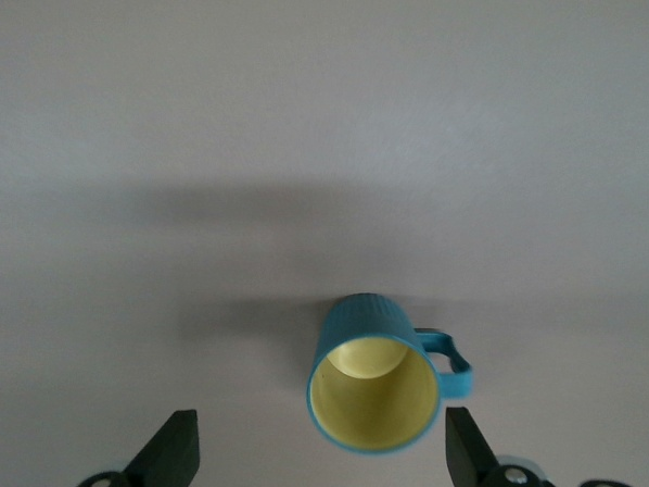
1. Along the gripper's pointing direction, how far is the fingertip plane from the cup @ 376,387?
0.166 meters
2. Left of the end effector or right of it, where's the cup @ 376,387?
right
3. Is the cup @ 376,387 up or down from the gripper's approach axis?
down
